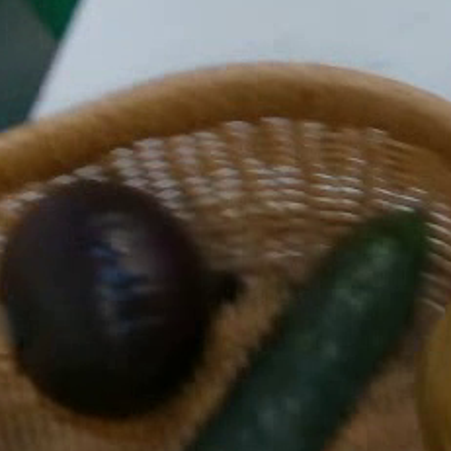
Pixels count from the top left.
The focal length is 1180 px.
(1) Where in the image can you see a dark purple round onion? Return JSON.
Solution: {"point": [106, 299]}
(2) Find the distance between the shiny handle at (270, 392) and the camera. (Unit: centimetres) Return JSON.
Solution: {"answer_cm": null}
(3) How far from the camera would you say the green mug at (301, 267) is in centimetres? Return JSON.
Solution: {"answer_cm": null}
